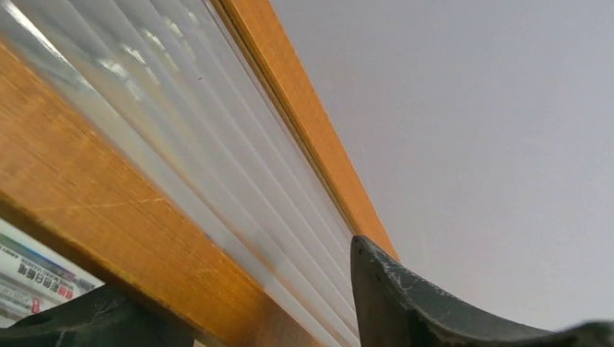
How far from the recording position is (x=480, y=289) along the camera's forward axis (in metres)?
0.35

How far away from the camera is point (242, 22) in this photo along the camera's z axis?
13.0cm

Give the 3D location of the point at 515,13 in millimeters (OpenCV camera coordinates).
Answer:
(158, -121, 303)

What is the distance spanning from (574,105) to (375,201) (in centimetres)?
17.3

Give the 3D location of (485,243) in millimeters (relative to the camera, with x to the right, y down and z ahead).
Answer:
(153, 60, 343)

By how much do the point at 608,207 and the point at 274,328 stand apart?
0.30 metres

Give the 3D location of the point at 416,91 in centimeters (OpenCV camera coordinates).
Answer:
(9.3, -7.0, 34.3)

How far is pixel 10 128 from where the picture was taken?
0.06 m

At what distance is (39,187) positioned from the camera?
0.07m

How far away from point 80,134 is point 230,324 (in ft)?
0.19

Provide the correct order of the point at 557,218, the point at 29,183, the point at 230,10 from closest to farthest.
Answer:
1. the point at 29,183
2. the point at 230,10
3. the point at 557,218

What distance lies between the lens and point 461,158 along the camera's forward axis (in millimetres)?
338

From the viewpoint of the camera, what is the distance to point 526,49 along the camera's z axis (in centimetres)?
30.4

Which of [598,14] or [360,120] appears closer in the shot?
[598,14]

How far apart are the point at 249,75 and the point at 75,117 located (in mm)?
70

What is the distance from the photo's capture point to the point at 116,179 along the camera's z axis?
80 millimetres

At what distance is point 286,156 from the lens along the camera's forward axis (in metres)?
0.15

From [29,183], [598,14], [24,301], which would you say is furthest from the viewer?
[598,14]

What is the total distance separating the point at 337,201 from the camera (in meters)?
0.18

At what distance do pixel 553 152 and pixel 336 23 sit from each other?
211 mm

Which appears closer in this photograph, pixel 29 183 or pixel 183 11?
pixel 29 183

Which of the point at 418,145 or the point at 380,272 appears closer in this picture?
the point at 380,272

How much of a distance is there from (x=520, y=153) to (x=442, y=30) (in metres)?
0.12
